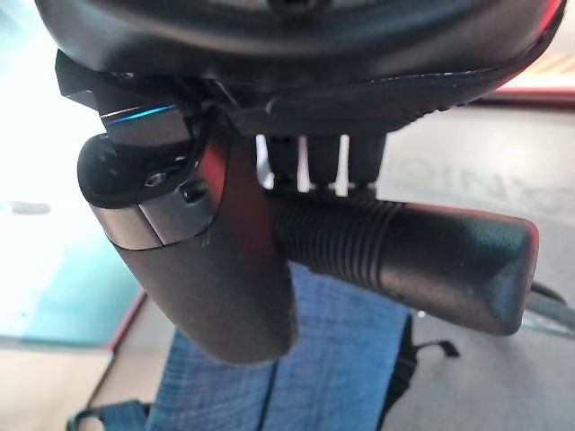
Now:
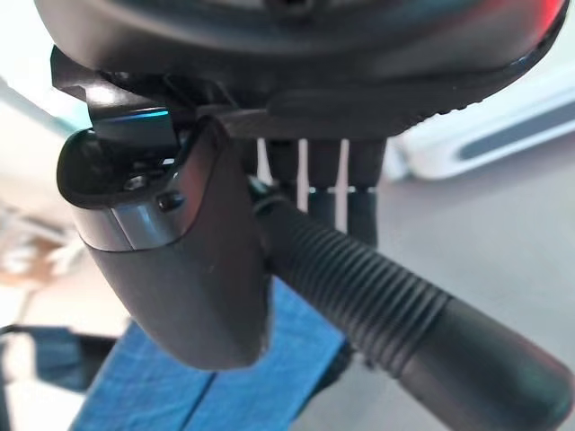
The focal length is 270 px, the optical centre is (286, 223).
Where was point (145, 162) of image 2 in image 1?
on the gripper
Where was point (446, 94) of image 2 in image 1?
on the gripper
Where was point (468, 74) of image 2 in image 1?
on the gripper
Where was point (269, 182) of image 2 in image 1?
hidden
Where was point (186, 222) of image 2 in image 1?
moved
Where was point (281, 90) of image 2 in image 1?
on the gripper
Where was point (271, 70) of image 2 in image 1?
on the gripper
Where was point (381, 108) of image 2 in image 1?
on the gripper
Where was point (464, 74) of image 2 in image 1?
on the gripper
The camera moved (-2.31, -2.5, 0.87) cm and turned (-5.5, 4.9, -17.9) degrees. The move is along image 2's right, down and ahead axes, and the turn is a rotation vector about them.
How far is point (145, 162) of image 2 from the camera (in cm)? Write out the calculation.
Match in image 1: it moves with the camera, so can't triangulate
Depth by eye ≈ 5.8 cm
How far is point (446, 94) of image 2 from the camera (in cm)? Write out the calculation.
Match in image 1: it moves with the camera, so can't triangulate
Depth by eye ≈ 5.6 cm
